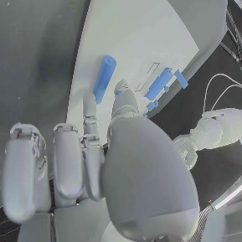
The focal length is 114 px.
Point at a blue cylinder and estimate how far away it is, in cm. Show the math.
Position in the image: (106, 78)
Endpoints: (95, 97), (111, 57)
Size in the image = √((111 − 95)² + (97 − 57)²) = 43 px
Real size ≈ 4.0 cm
Depth = focal length × real size ÷ size in the image = 114 × 4.0 ÷ 43 = 10.6 cm
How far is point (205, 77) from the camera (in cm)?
56.3
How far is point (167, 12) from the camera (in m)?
0.094
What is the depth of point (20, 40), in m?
0.050
